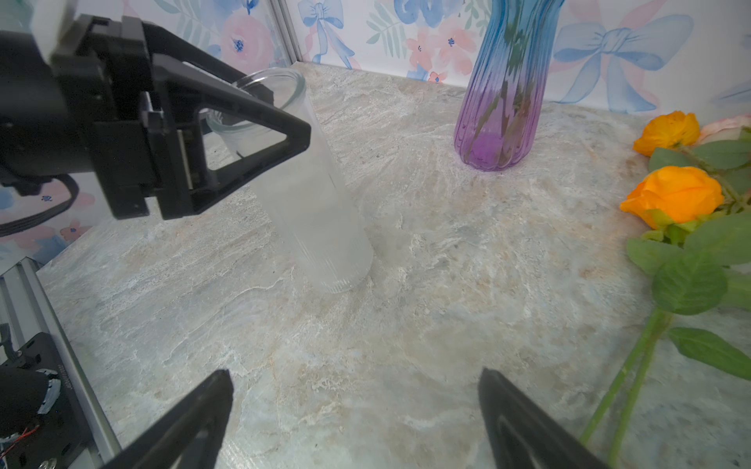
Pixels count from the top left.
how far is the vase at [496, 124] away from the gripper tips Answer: 36.0 cm
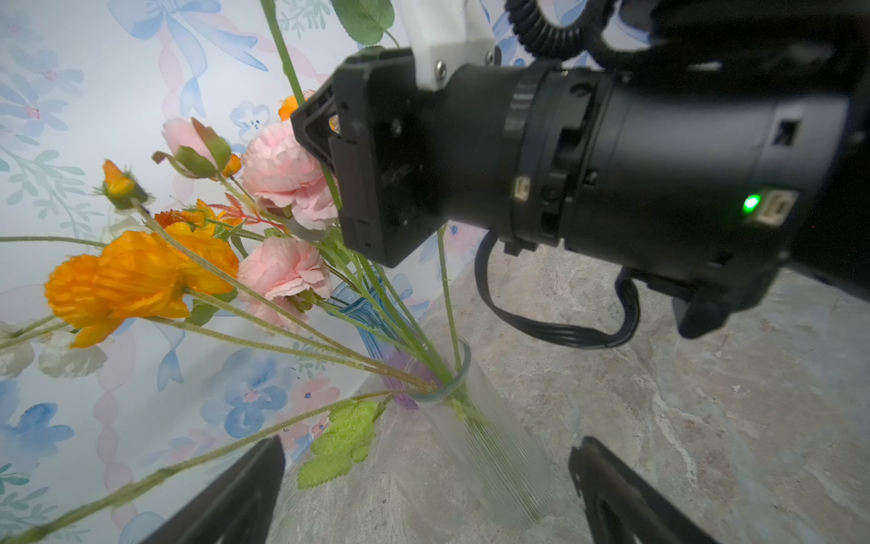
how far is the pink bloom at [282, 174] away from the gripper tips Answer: 16.4 cm
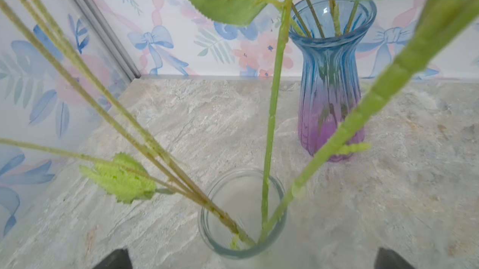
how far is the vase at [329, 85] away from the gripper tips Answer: 27.6 cm
